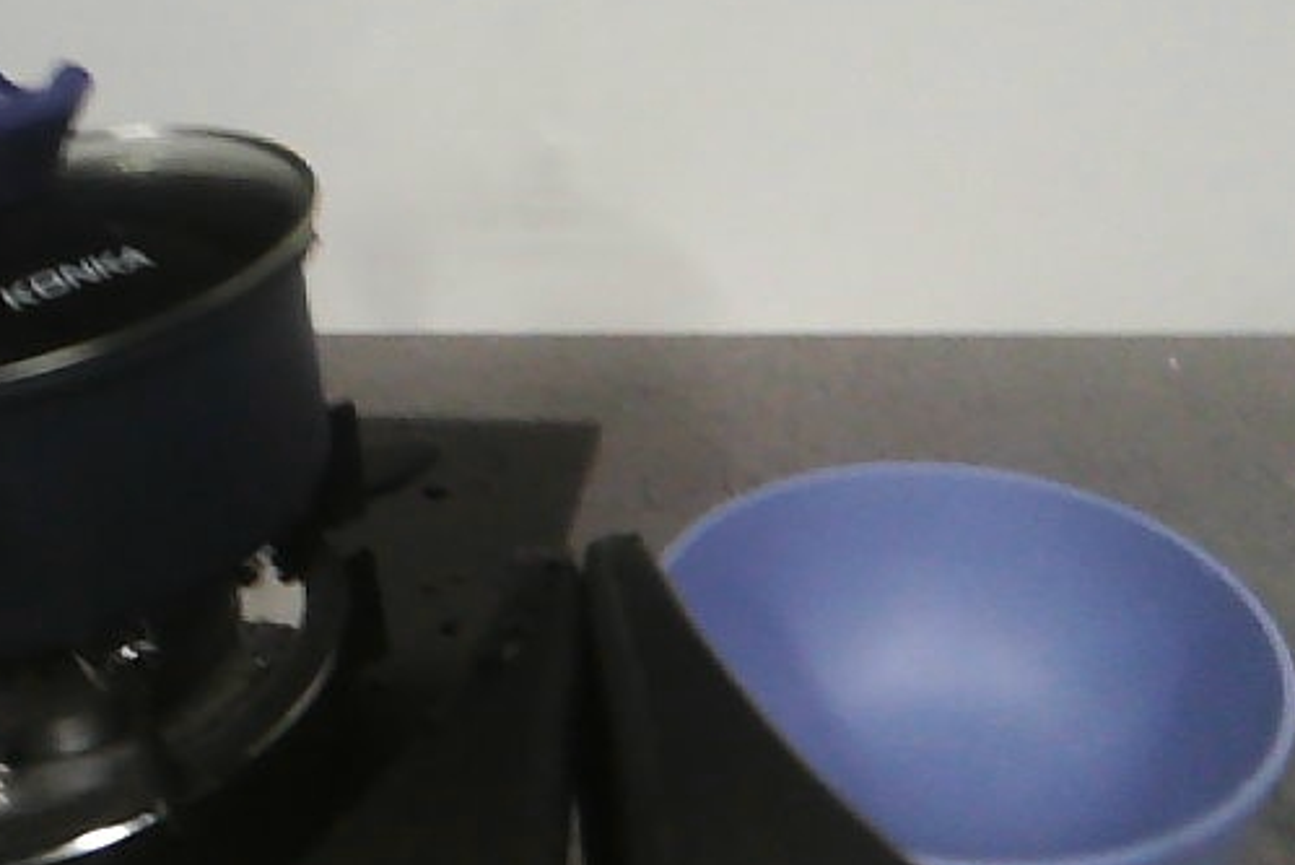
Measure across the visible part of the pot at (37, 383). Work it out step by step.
Real size ~ 15.2 cm
Edge pixels: (40, 89), (40, 650)
Size in pixels = 650 - 89 = 561 px
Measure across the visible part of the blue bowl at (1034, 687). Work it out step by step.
Real size ~ 14.7 cm
Edge pixels: (793, 480), (1232, 853)
Size in pixels = sqrt((1232 - 793)**2 + (853 - 480)**2) = 576 px
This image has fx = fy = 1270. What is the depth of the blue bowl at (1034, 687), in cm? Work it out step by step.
Depth = focal length * real size / size in pixels = 1270 * 14.7 / 576 = 32.4 cm
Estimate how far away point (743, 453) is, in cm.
53.2
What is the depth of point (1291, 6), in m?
0.561
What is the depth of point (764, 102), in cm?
59.7
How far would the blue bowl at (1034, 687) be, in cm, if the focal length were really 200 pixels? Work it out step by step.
Depth = focal length * real size / size in pixels = 200 * 14.7 / 576 = 5.1 cm
